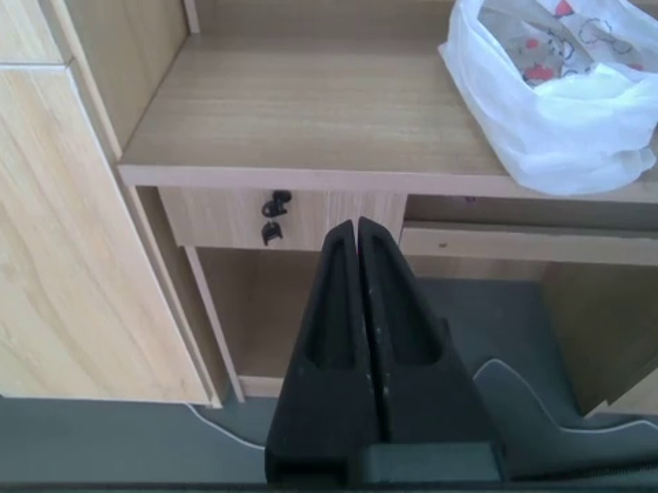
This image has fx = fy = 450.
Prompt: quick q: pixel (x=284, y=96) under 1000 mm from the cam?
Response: Yes

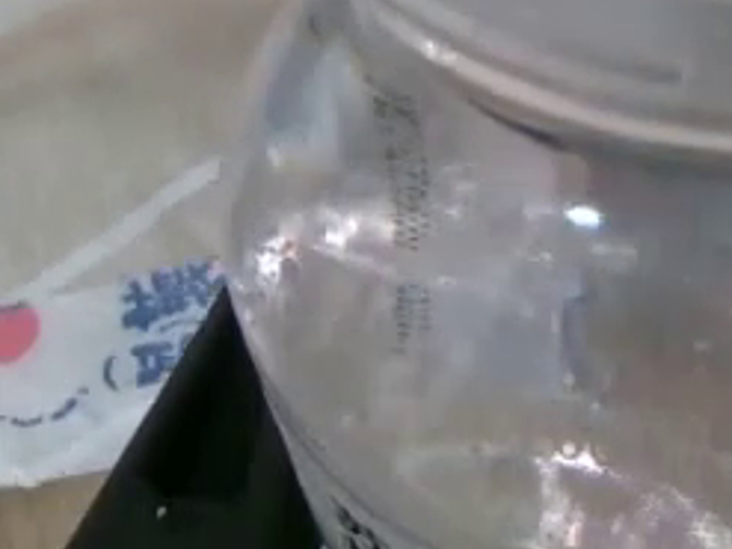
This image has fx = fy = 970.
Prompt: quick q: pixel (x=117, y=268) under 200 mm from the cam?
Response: No

